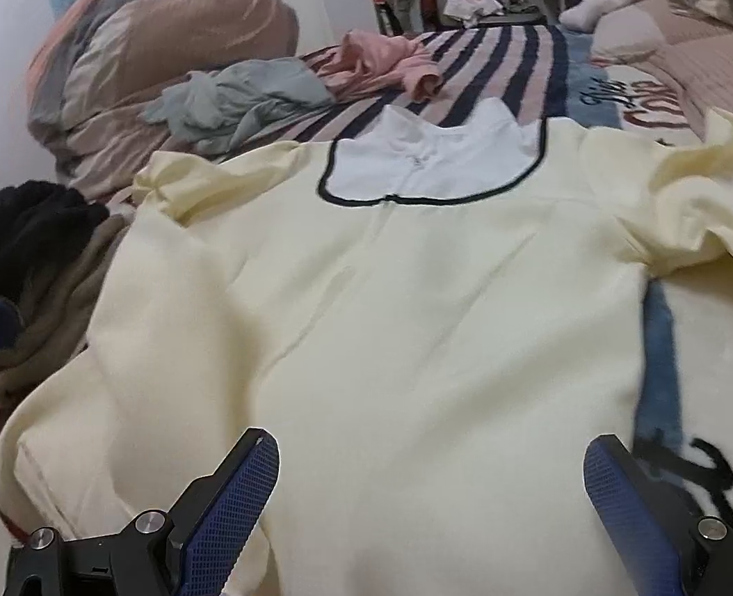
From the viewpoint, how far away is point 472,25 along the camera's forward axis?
5.199 ft

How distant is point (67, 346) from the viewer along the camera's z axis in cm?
32.5

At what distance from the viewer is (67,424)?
0.239 metres

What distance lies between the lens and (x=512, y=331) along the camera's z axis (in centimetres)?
20.9

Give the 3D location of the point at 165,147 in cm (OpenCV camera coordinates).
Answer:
(-33.5, -24.5, 61.8)

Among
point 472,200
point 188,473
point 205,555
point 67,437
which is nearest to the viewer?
point 205,555

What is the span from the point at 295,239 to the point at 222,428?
17.3 centimetres

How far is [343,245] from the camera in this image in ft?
1.032

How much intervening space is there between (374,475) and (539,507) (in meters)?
0.066

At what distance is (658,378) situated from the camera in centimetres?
17.3

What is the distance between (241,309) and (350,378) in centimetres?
11.7

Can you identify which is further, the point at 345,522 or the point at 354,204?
the point at 354,204

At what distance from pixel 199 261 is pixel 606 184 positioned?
313 millimetres

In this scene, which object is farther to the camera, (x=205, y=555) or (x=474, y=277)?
(x=474, y=277)

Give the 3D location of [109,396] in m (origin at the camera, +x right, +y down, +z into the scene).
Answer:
(-0.180, 0.063, 0.253)

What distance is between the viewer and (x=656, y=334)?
0.192 m

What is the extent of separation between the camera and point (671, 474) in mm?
138
